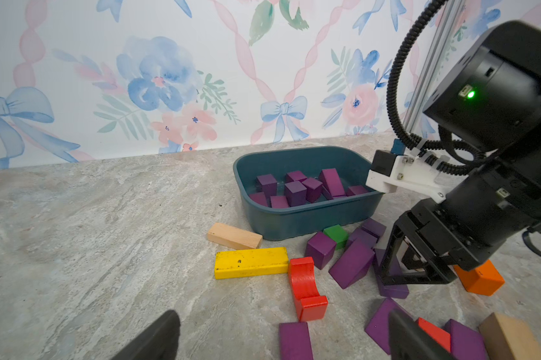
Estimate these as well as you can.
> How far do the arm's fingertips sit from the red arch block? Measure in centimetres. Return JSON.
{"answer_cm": 13.5}
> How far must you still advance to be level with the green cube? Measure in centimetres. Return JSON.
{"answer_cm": 19.1}
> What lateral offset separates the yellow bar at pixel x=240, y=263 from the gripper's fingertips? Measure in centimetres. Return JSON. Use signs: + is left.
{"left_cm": 5.3}
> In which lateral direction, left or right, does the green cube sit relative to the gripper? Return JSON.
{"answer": "right"}
